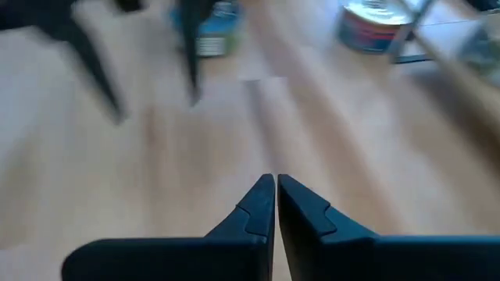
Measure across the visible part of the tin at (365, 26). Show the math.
Actual size ≈ 7.1 cm
Edges: (338, 26), (401, 26)
Apparent size = 401 - 338 = 63 px
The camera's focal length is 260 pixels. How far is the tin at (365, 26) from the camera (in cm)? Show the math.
Depth = focal length * actual size / apparent size = 260 * 7.1 / 63 = 29.3 cm
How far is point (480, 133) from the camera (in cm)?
26.0
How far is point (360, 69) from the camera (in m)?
0.30
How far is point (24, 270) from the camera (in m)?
0.16
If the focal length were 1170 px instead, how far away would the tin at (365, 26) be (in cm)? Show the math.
Depth = focal length * actual size / apparent size = 1170 * 7.1 / 63 = 131.9 cm
